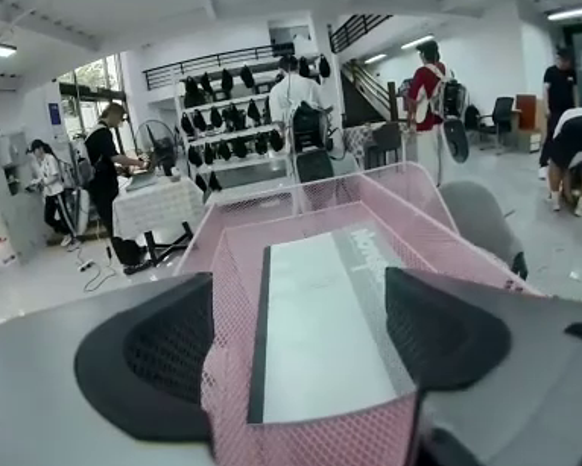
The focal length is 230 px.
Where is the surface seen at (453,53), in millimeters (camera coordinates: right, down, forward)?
(3858, -3921, 3500)

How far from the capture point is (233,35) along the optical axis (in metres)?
5.878

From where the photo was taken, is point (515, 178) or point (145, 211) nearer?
point (145, 211)

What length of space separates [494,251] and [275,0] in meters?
3.800

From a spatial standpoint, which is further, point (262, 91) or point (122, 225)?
point (262, 91)

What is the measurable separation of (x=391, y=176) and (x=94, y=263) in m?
3.241

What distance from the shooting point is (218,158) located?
2721mm

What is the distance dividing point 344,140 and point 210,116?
1.937 meters

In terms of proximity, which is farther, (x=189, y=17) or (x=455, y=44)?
(x=455, y=44)

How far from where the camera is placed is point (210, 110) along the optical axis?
7.904ft

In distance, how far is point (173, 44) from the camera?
547.6 centimetres

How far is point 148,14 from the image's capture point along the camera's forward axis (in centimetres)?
184.3

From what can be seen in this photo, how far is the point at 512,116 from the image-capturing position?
283.9 cm

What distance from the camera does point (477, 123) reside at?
3839 millimetres

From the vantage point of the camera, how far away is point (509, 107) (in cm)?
274.0

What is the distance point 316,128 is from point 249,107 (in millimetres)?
1198

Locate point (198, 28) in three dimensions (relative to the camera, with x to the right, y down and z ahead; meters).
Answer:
(-1.391, -2.787, 2.273)
